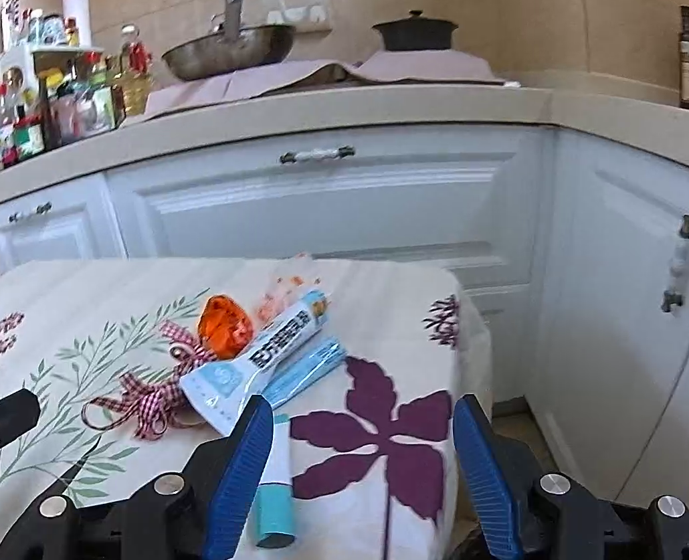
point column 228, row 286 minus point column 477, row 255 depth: -323 mm
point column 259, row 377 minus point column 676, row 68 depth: -358 mm
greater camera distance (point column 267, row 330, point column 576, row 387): point column 576, row 387
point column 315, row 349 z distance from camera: 263 mm
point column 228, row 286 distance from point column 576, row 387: 614 mm
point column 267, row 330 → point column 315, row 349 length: 34 mm
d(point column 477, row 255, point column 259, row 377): 586 mm
